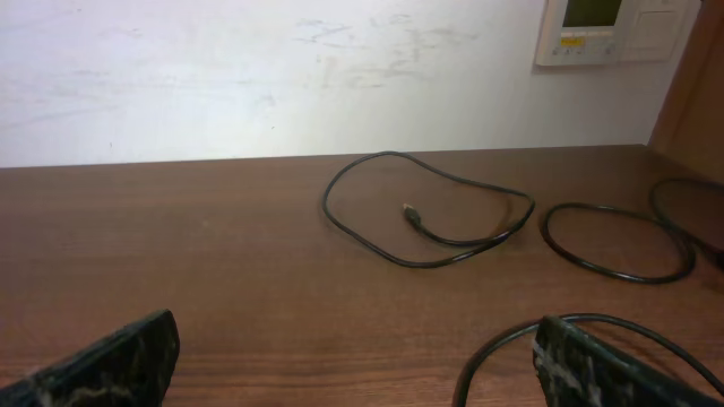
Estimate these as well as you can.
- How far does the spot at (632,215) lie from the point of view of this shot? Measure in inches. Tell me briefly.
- The spot at (632,215) appears at a camera distance of 17.9 inches.
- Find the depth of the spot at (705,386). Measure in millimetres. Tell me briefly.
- The spot at (705,386) appears at a camera distance of 262 millimetres.
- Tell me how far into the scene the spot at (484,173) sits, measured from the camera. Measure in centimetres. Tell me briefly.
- The camera is separated from the spot at (484,173) by 56.0 centimetres.
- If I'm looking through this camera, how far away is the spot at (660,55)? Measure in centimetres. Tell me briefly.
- The estimated depth of the spot at (660,55) from the camera is 57.3 centimetres.
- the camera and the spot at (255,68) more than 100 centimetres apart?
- No
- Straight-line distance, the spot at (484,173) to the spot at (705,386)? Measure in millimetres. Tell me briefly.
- Measured in 3D, the distance from the spot at (484,173) to the spot at (705,386) is 350 millimetres.
